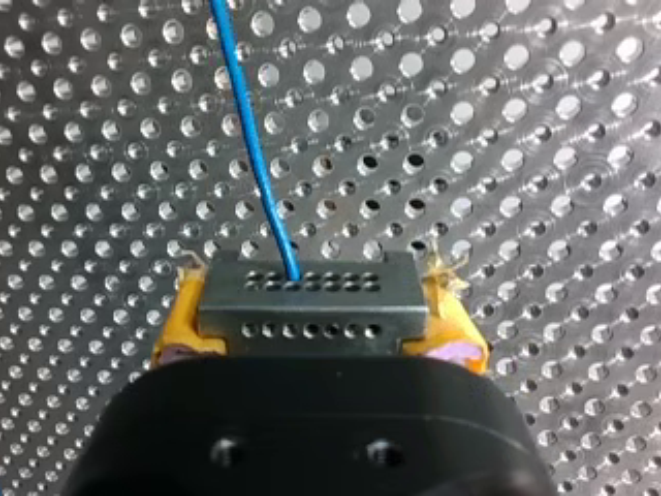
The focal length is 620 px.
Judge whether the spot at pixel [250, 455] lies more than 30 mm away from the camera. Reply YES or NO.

YES

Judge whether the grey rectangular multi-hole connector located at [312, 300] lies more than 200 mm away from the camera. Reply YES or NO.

NO

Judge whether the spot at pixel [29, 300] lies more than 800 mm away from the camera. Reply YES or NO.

NO

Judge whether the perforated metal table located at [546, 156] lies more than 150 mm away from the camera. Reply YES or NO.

YES

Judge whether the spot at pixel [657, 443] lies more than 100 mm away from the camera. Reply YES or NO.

YES

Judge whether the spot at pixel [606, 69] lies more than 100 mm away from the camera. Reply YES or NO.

YES

